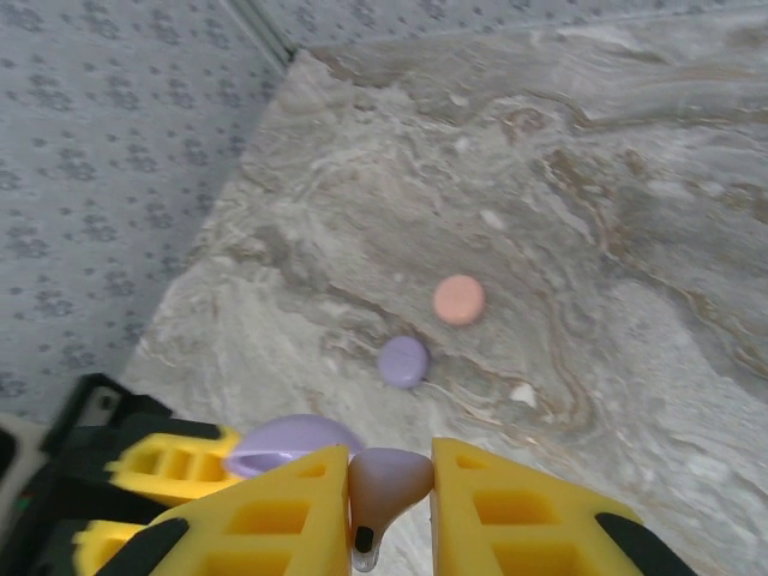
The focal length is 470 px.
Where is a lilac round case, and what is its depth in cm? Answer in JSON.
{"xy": [403, 360], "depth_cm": 43.7}
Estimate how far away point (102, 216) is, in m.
0.648
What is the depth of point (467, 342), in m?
0.437
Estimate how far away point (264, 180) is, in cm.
67.5
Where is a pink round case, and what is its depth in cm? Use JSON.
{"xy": [459, 299], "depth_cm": 43.7}
